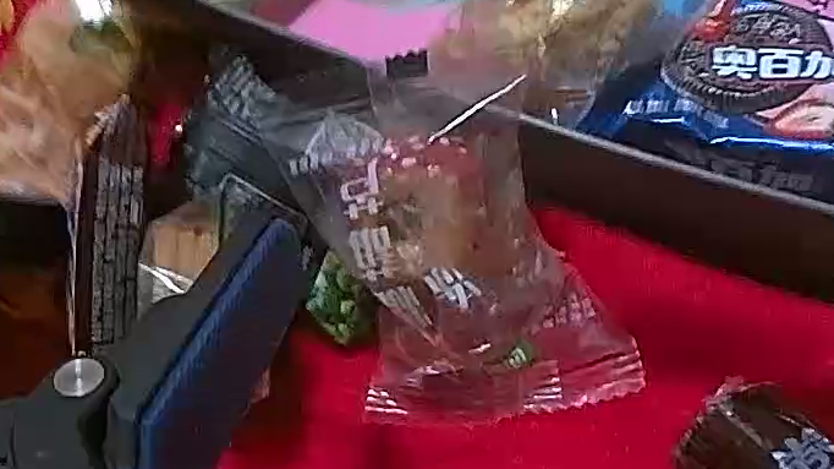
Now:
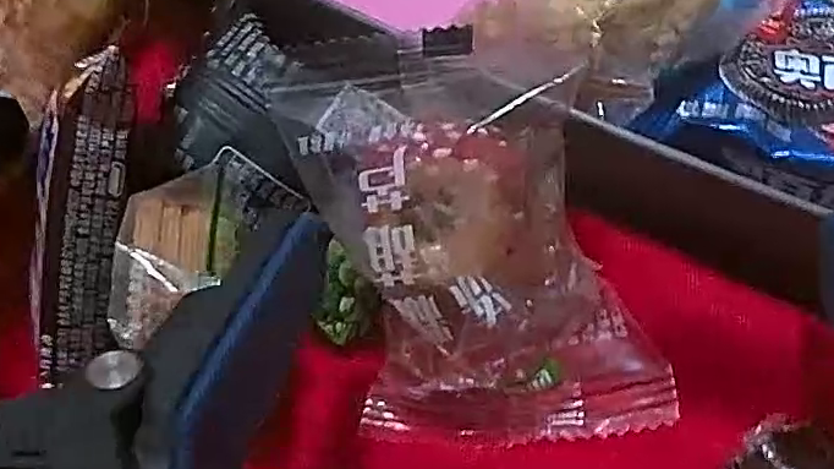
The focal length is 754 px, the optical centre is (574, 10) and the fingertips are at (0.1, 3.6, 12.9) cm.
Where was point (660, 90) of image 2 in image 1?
[605, 92]
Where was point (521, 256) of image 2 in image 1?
[487, 249]
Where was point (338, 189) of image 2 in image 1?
[325, 201]
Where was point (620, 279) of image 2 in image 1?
[584, 265]
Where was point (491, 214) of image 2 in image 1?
[454, 212]
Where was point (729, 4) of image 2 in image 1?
[671, 10]
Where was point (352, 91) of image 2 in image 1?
[334, 117]
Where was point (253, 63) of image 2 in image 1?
[247, 101]
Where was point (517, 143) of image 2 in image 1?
[475, 149]
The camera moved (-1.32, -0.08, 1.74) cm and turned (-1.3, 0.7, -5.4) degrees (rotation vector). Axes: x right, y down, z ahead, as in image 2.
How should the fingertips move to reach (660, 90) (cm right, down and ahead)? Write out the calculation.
Match in image 1: (605, 92)
Lens distortion: small
With the camera's turn undone = (605, 92) rotated by (1.3, -0.7, 5.4) degrees = (589, 77)
Shift in x = 589 - 660 = -71 px
Pixels from centre = 589 - 574 = 15 px
Depth = (focal length * move right - pixels from centre * move ahead) / shift = (754 * (-1.32) - 15 * 1.74) / (-71) = (-995.28 - 26.1) / (-71) = -1021.38 / (-71) = 14.4 cm
Right of the camera = (x - centre x) * depth / focal length = (660 - 574) * 14.4 / 754 = 1.6 cm
Down from the camera = (y - centre y) * depth / focal length = (90 - 10) * 14.4 / 754 = 1.5 cm
Offset = (right, down, depth) - fingertips = (1.6, 1.5, 14.4) - (0.1, 3.6, 12.9) = (1.5, -2.1, 1.5) cm
Would the fingertips close on that exact spot? no
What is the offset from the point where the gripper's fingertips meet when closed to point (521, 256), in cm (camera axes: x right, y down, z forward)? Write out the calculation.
Match in image 1: (487, 249)
Lens distortion: small
With the camera's turn undone = (487, 249) rotated by (1.3, -0.7, 5.4) degrees = (457, 221)
Shift in x = 457 - 521 = -64 px
Pixels from centre = 457 - 574 = -117 px
Depth = (focal length * move right - pixels from centre * move ahead) / shift = (754 * (-1.32) - (-117) * 1.74) / (-64) = (-995.28 - (-203.58)) / (-64) = -791.7 / (-64) = 12.4 cm
Right of the camera ≈ -0.9 cm
Down from the camera ≈ 4.2 cm
Offset = (right, down, depth) - fingertips = (-0.9, 4.2, 12.4) - (0.1, 3.6, 12.9) = (-1.0, 0.6, -0.5) cm
Would the fingertips close on that exact spot? yes
